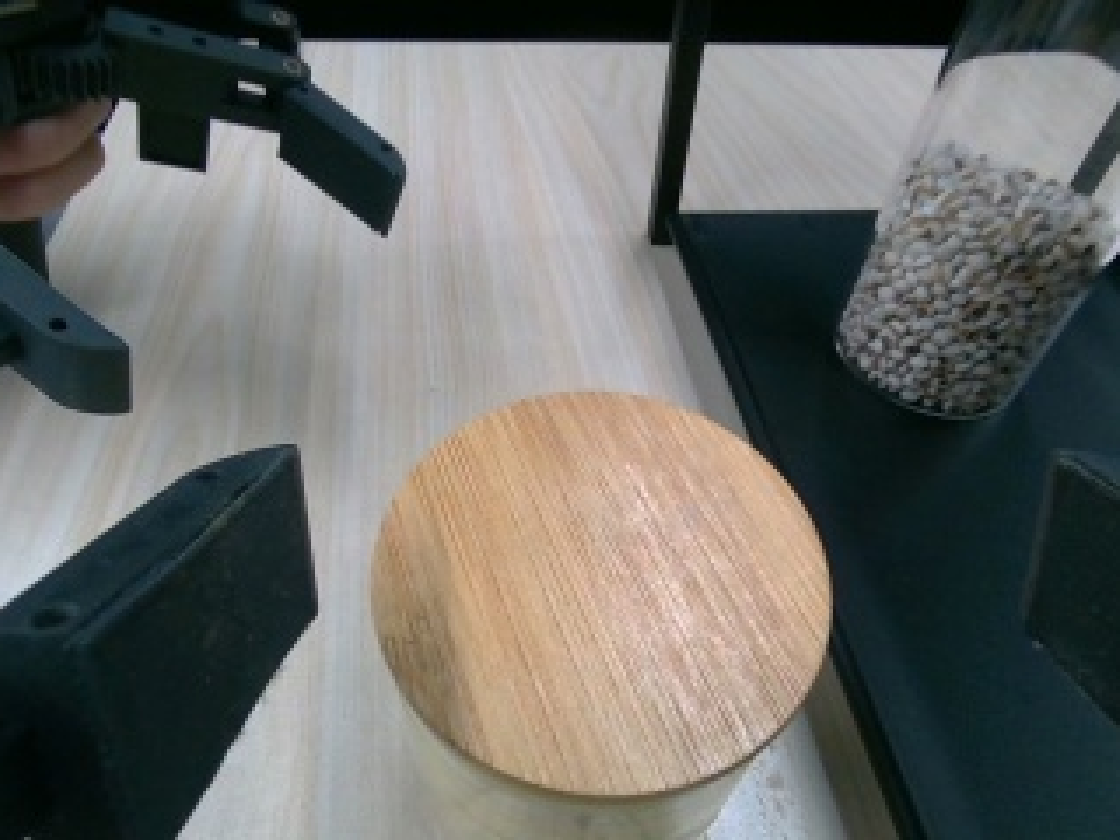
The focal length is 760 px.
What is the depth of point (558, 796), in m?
0.124
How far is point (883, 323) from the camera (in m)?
0.302
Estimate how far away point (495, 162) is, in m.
0.432
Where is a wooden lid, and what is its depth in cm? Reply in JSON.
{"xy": [603, 582], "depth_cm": 14.9}
